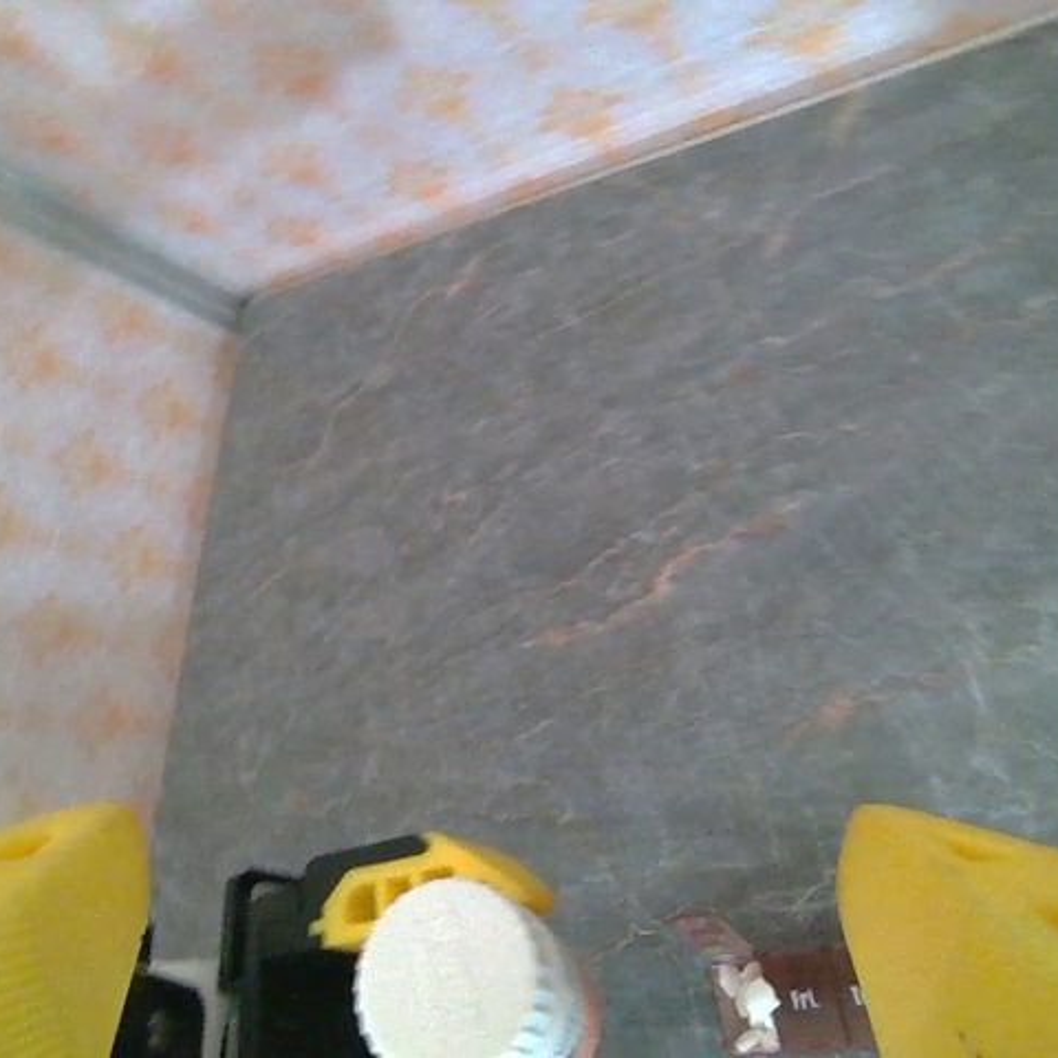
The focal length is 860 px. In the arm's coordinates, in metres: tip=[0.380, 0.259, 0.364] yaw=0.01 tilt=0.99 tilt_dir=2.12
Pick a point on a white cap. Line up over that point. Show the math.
White cap: pixel (466, 975)
Spot straight below the gripper: (1016, 831)
Gap right in the picture: about -0.070 m
Gap up in the picture: about -0.027 m
Picture right, in the arm's axes = (cos(yaw), sin(yaw)) = (cos(0.01), sin(0.01)) = (1.000, 0.010)
Picture up, in the arm's axes = (-sin(yaw), cos(yaw)) = (-0.010, 1.000)
Move = gap right * picture right + gap up * picture up = -0.070 * (1.000, 0.010) + (-0.027) * (-0.010, 1.000) = (-0.070, -0.028) m
Target = tip + move = (0.380, 0.259) + (-0.070, -0.028) = (0.310, 0.231) m
Length of the move = sqrt((-0.070)^2 + (-0.028)^2) = 0.075 m
Lined up to begin with (within 0.02 m)? 0.075 >= 0.02, so no
